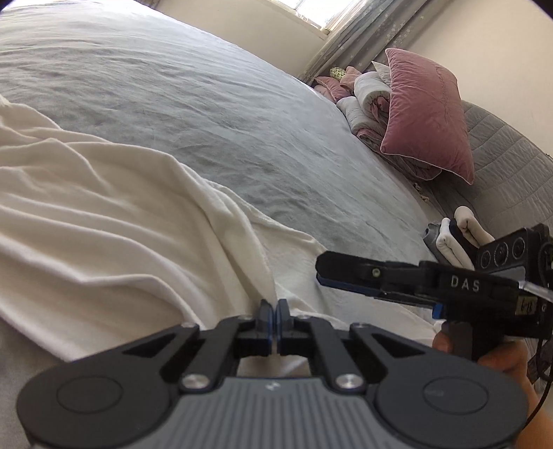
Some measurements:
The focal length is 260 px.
I need to know which of the spot at pixel (218, 169) and the spot at pixel (475, 261) is farther from the camera. -> the spot at pixel (475, 261)
I need to know which of the spot at pixel (152, 196) and the spot at pixel (418, 117) is farther from the camera. -> the spot at pixel (418, 117)
I need to know which of the spot at pixel (159, 32) and the spot at pixel (108, 327) is farther from the camera. -> the spot at pixel (159, 32)
Give me the range from the camera to the spot at pixel (423, 178). -> roughly 109.8 centimeters
Distance from the spot at pixel (152, 196) to the spot at pixel (218, 169)? -> roughly 10.0 centimeters
What is the Euclidean distance between the spot at pixel (418, 117) and the spot at pixel (108, 327)? -> roughly 107.7 centimeters
I'd like to know the distance between the spot at pixel (475, 261) and the spot at pixel (423, 178). -> roughly 69.2 centimeters
